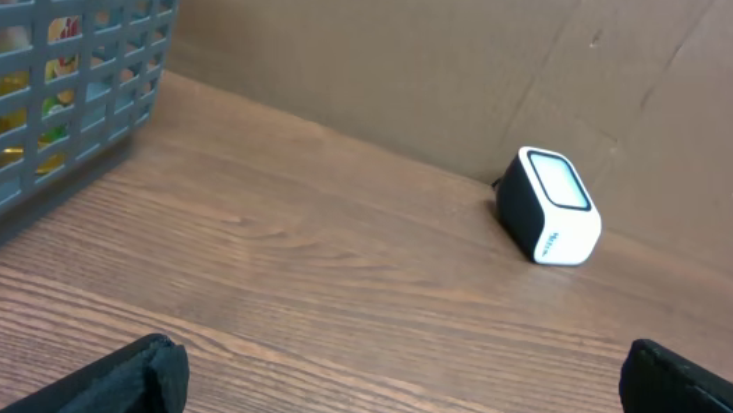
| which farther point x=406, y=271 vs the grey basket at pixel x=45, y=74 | point x=406, y=271 |
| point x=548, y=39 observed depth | 54.0 centimeters |
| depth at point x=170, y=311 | 29.7 centimeters |
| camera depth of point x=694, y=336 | 47.4 centimeters |
